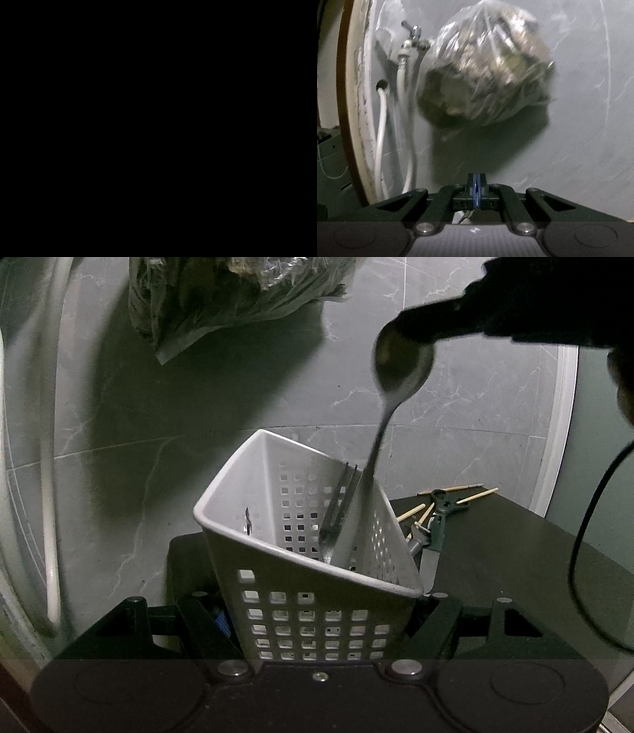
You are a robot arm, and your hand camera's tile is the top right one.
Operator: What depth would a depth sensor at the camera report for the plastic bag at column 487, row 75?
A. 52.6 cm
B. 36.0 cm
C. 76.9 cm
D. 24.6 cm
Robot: D.
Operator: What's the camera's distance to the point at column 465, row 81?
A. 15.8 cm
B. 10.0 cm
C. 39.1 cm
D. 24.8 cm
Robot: D.
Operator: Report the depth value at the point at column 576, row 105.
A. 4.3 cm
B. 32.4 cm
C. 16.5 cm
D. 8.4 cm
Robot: B.
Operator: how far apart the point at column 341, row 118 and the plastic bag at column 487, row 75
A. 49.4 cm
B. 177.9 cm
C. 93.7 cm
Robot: A.
